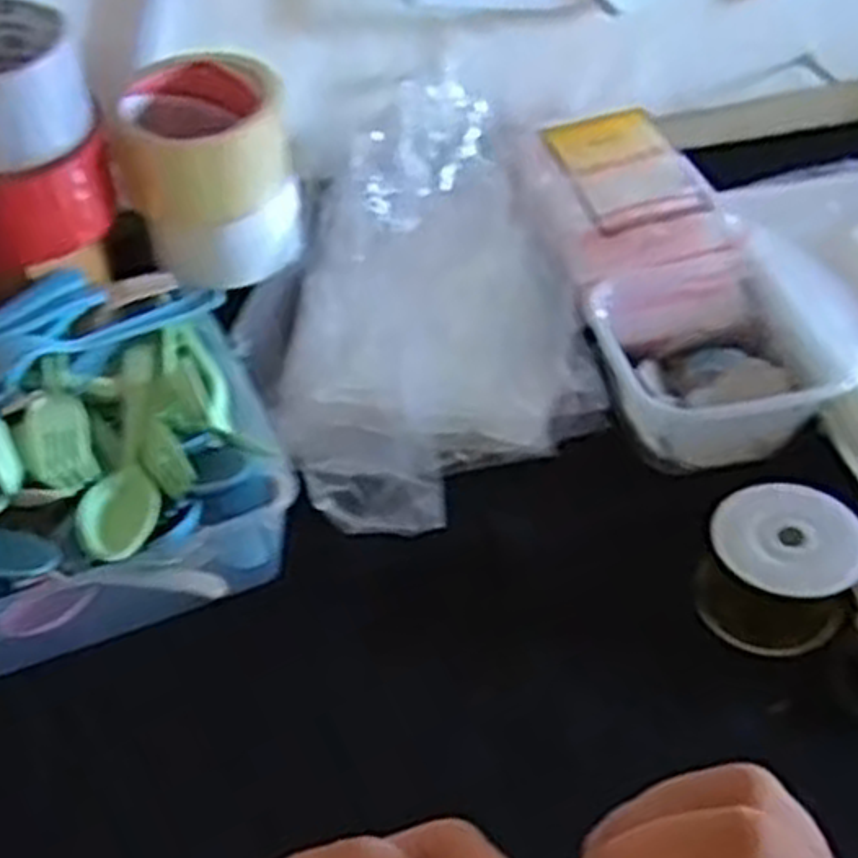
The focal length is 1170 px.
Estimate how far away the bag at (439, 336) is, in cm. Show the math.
Edges: (395, 91), (551, 455)
Physical size: about 22.4 cm
Apparent size = sqrt((551 - 395)^2 + (455 - 91)^2) = 396 px
Depth = focal length * physical size / apparent size = 1170 * 22.4 / 396 = 66.2 cm
